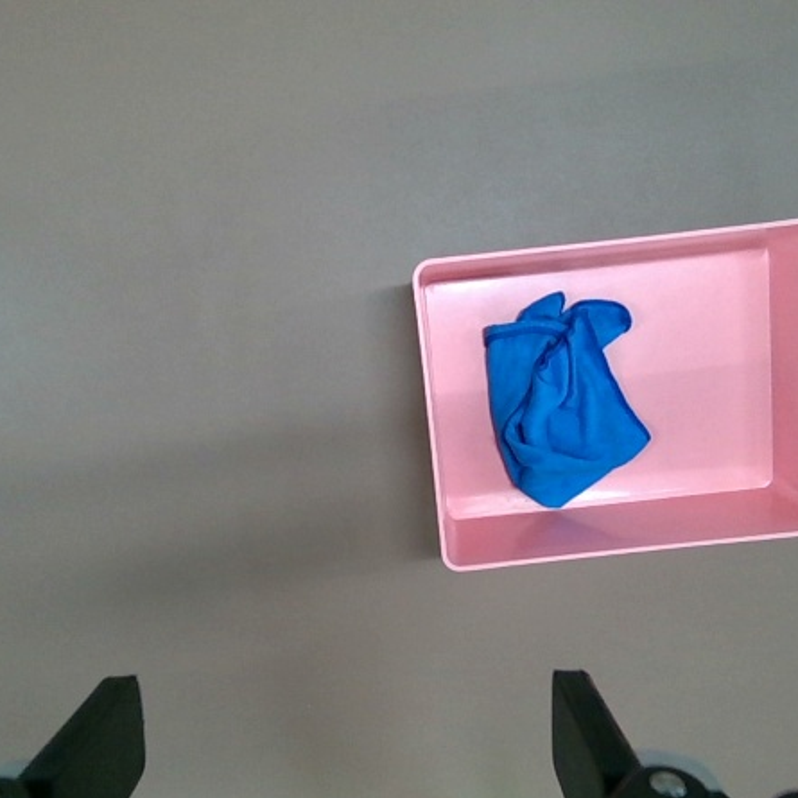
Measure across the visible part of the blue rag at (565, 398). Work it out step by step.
True size ≈ 17.4 cm
Edges: (548, 294), (581, 490)
Size in pixels = √((581 − 548)² + (490 − 294)²) = 199 px
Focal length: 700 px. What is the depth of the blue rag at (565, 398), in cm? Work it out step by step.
Distance from the camera = focal length × true size ÷ size in pixels = 700 × 17.4 ÷ 199 = 61.2 cm
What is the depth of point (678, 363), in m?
0.61
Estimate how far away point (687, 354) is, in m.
0.61
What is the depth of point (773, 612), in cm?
65.4
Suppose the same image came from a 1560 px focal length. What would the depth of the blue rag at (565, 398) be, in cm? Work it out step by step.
Distance from the camera = focal length × true size ÷ size in pixels = 1560 × 17.4 ÷ 199 = 136.4 cm
